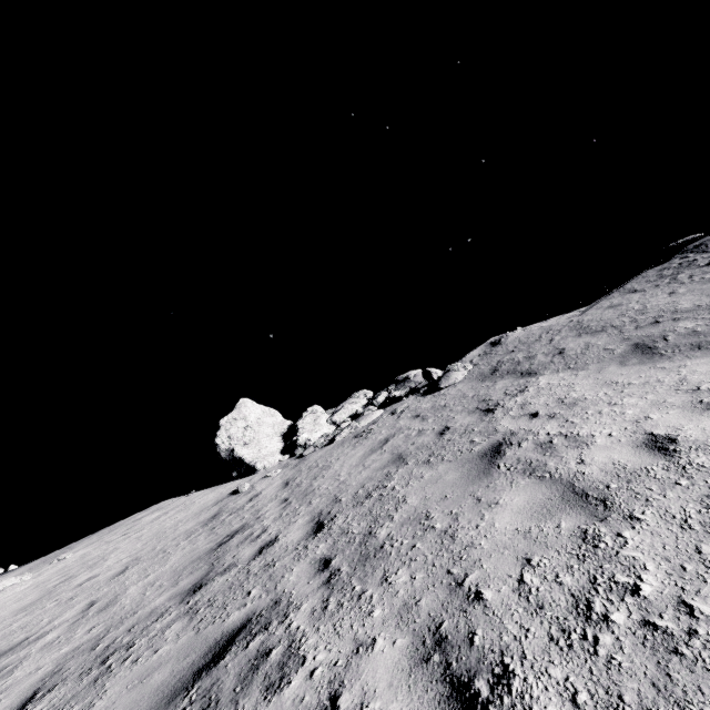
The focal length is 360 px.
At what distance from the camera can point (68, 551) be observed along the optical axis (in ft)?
40.8

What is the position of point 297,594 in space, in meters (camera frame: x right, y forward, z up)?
(-0.67, 4.16, -2.80)

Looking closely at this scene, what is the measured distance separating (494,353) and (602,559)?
1052 cm

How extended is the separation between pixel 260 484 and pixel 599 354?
32.8ft

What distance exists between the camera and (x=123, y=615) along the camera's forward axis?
6012 millimetres

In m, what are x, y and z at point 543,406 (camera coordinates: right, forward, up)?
(3.36, 6.34, -0.92)

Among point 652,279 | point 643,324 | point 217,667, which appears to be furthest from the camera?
point 652,279

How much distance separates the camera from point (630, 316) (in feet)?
29.2

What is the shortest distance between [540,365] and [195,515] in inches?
424

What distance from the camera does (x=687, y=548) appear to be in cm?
246

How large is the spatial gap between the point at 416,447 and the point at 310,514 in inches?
100.0

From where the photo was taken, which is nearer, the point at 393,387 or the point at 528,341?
the point at 528,341

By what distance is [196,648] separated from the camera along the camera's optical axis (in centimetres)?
395

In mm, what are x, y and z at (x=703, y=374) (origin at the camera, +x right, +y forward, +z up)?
(4856, 4941, -270)

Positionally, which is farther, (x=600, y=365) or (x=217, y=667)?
(x=600, y=365)

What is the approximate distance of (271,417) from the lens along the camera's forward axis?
15.7 meters

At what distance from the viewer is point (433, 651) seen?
8.41ft

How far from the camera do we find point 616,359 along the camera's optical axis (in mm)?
7059

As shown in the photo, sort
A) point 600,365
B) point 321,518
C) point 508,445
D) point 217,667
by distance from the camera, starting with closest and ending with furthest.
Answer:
point 217,667, point 508,445, point 321,518, point 600,365

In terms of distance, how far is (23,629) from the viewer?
702cm

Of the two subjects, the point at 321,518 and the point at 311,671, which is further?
the point at 321,518

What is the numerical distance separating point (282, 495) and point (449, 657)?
722 cm

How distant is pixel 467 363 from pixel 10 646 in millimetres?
13473
